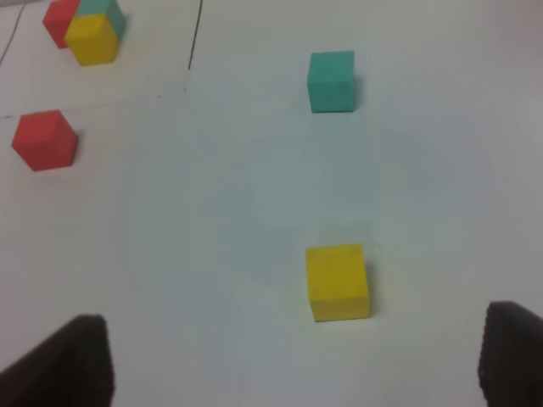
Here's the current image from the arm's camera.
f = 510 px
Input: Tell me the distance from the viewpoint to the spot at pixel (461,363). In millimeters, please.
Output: 342 mm.
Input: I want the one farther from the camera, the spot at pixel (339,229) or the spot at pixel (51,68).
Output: The spot at pixel (51,68).
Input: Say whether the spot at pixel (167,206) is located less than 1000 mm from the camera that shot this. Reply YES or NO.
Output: YES.
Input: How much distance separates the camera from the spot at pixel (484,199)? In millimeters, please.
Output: 413 mm.
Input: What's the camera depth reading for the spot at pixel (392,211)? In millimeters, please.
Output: 422 mm.
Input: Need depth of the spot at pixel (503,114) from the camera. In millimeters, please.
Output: 463 mm.
